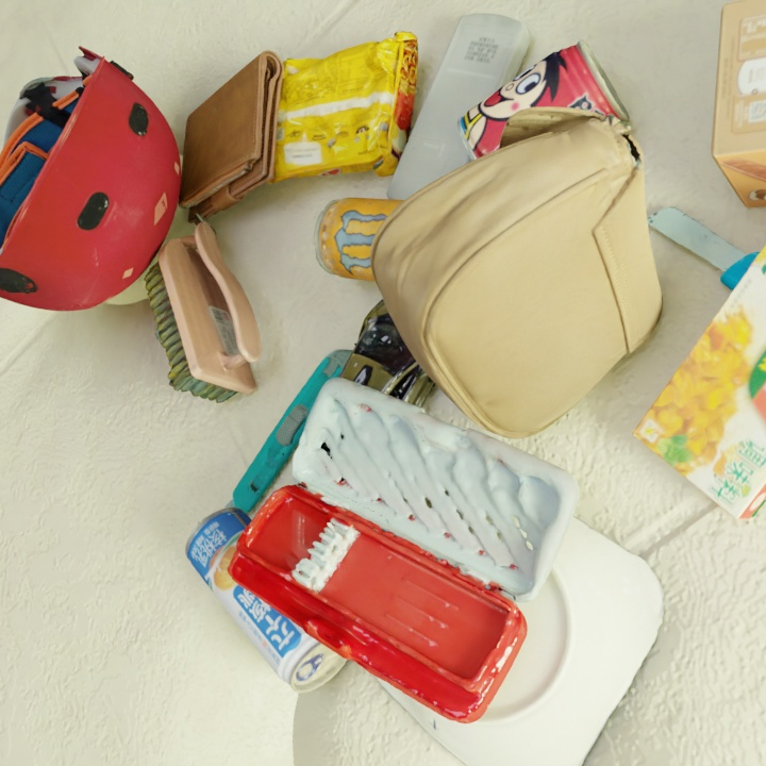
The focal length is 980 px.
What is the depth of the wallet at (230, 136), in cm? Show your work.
Edge pixels: (273, 52), (194, 221)
Actual span parallel to the image plane ~ 15.1 cm
Span in pixels = sqrt((273 - 194)**2 + (221 - 52)**2) = 187 px
Distance = focal length * actual span / span in pixels = 980 * 15.1 / 187 = 79.1 cm
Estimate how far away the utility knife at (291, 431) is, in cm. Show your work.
Edge pixels: (343, 349), (238, 509)
Actual span parallel to the image plane ~ 14.1 cm
Span in pixels = sqrt((343 - 238)**2 + (509 - 349)**2) = 191 px
Distance = focal length * actual span / span in pixels = 980 * 14.1 / 191 = 72.3 cm
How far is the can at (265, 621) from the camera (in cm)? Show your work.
Edge pixels: (205, 517), (318, 687)
Actual span parallel to the image plane ~ 14.1 cm
Span in pixels = sqrt((318 - 205)**2 + (687 - 517)**2) = 204 px
Distance = focal length * actual span / span in pixels = 980 * 14.1 / 204 = 67.7 cm
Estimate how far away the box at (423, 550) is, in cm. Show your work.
Edge pixels: (268, 496), (525, 640)
Actual span parallel to the image plane ~ 18.0 cm
Span in pixels = sqrt((525 - 268)**2 + (640 - 496)**2) = 295 px
Distance = focal length * actual span / span in pixels = 980 * 18.0 / 295 = 59.8 cm
